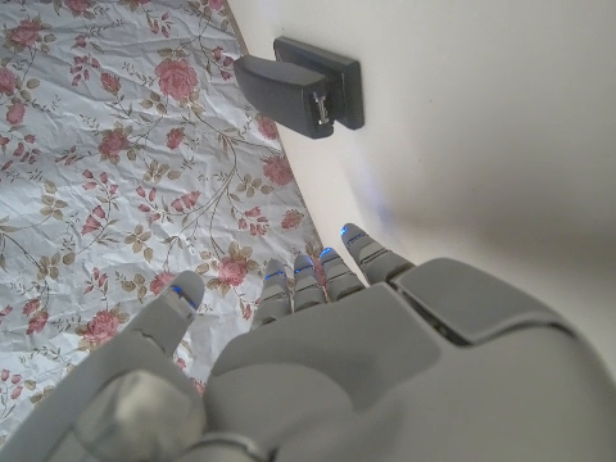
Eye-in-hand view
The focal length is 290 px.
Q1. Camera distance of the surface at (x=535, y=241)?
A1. Estimated at 10.9 centimeters.

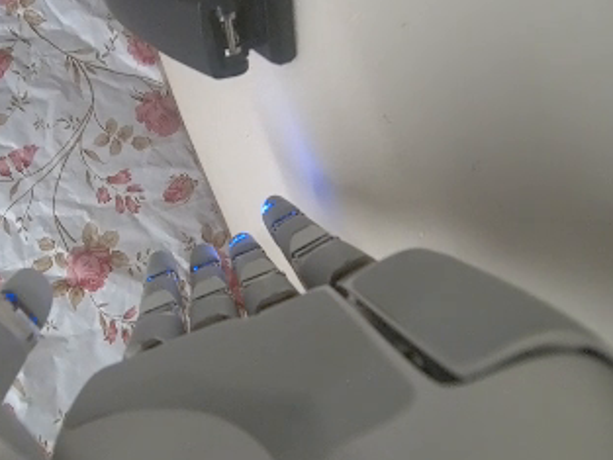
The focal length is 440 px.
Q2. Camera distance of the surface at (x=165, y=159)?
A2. Estimated at 55.3 centimeters.

